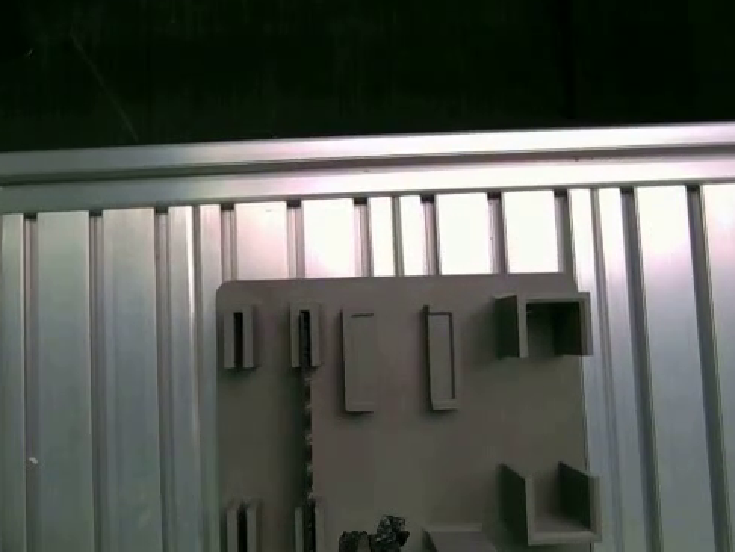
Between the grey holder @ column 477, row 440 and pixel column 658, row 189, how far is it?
18.5cm
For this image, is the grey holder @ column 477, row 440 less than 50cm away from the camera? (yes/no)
Yes
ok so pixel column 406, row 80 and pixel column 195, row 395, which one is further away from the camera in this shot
Pixel column 406, row 80
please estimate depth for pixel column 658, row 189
37.0cm
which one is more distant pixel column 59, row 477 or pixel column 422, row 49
Pixel column 422, row 49
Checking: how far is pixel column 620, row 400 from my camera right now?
35.6cm
